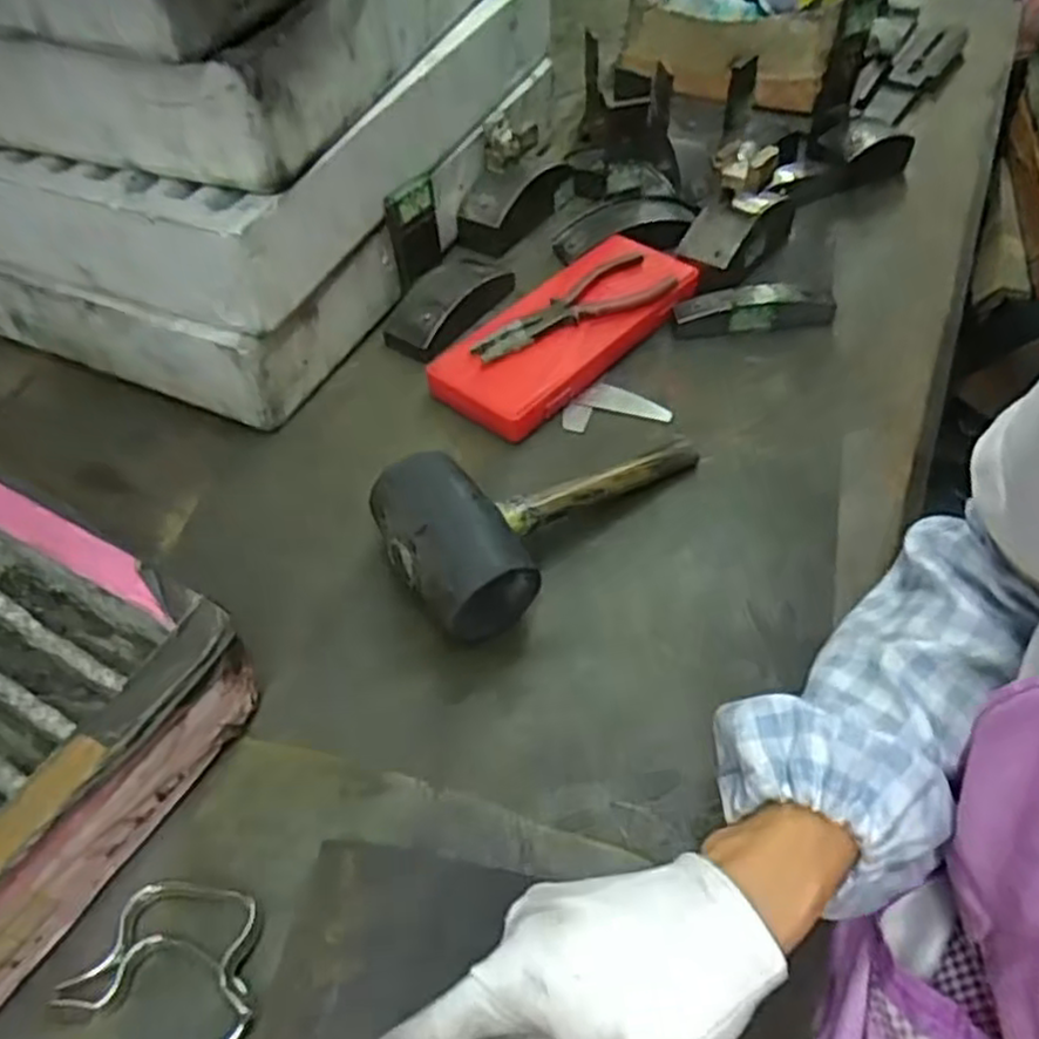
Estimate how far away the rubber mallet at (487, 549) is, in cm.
55.8
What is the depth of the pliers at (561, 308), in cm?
68.4
